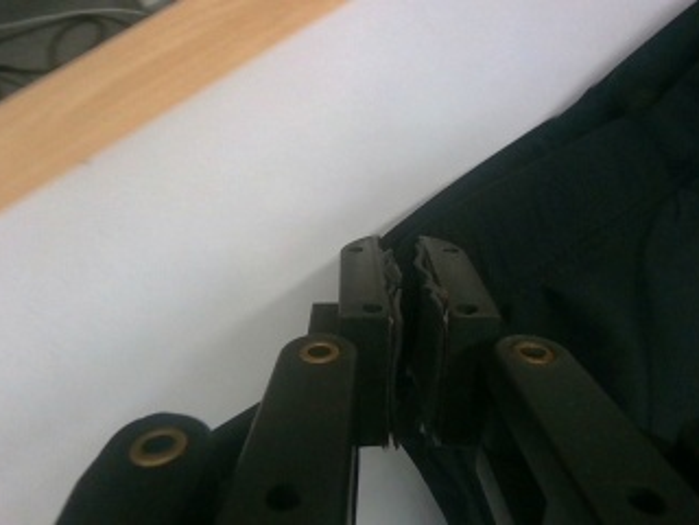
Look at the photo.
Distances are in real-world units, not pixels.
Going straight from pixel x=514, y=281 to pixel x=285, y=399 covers 14.2 centimeters.
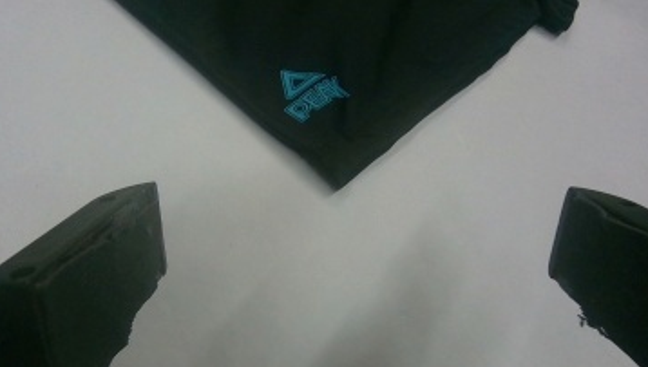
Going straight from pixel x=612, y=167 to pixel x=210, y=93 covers 19.7 centimeters.
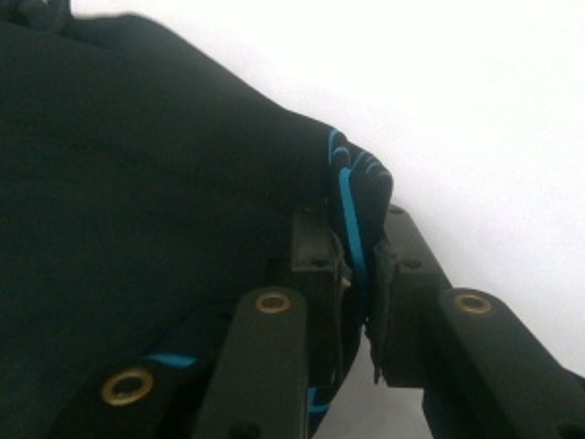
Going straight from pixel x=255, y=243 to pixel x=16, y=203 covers 7.8 centimeters.
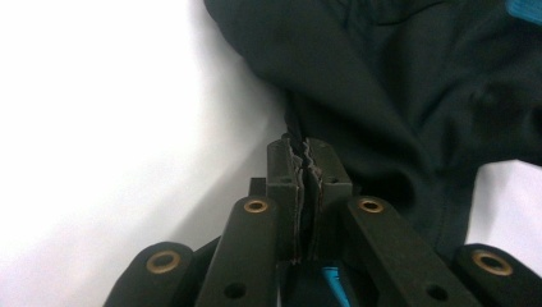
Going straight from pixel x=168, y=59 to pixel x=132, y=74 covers 2.2 centimeters.
